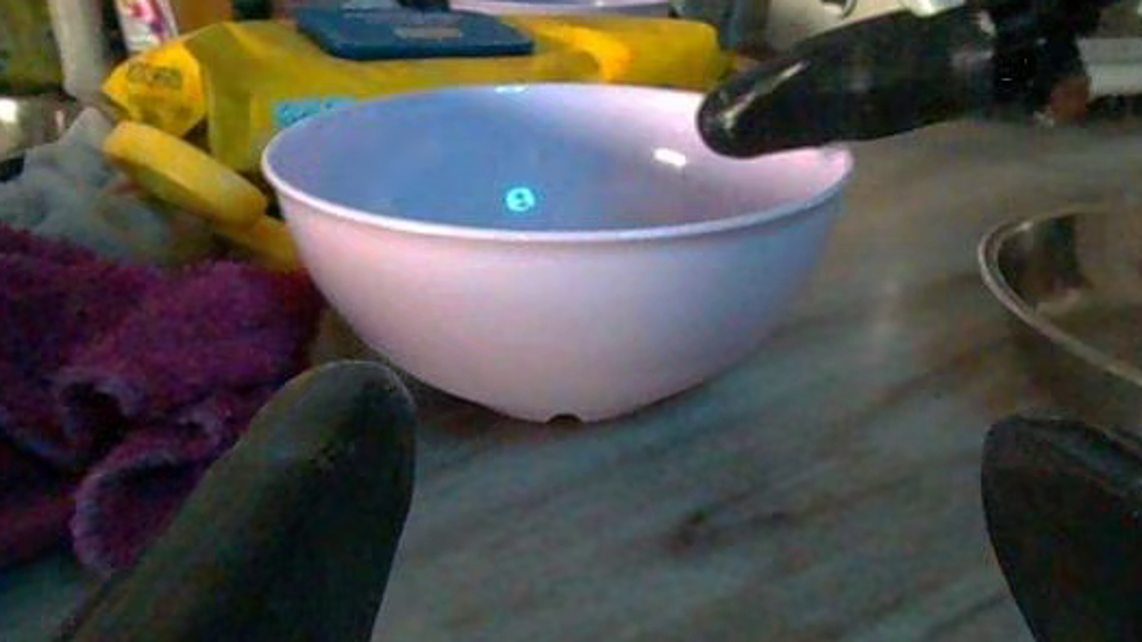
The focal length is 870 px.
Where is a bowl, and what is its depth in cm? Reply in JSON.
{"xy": [560, 242], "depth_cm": 15.6}
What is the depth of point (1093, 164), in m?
0.465
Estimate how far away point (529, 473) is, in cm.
20.4
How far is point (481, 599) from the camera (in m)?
0.169
